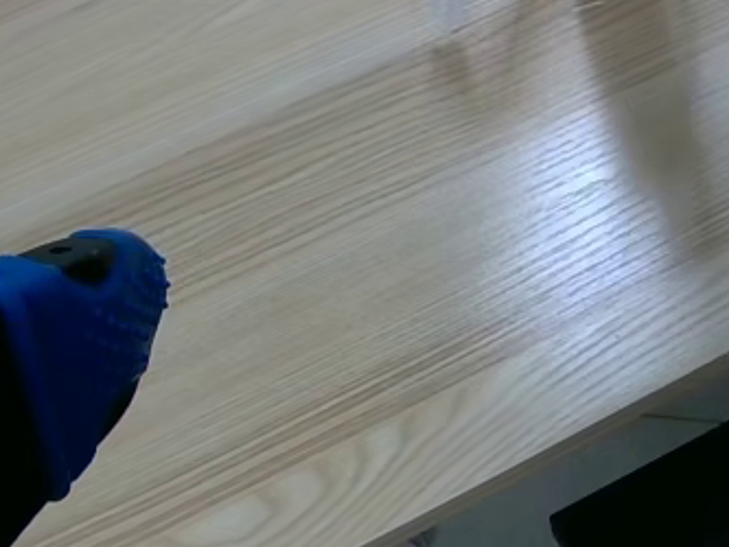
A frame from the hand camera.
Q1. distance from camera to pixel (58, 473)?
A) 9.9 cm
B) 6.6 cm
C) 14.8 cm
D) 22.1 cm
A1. A

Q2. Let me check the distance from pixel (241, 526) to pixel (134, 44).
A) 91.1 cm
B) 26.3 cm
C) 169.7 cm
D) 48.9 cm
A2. B

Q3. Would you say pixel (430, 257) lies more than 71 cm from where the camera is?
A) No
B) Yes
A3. A

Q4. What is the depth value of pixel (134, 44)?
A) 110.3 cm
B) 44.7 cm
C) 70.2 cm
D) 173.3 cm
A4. B

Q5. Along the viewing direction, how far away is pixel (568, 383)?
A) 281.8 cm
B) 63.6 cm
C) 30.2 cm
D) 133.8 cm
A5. C

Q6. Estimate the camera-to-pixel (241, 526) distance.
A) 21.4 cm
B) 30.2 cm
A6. B

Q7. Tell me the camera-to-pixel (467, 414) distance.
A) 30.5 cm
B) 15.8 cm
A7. A

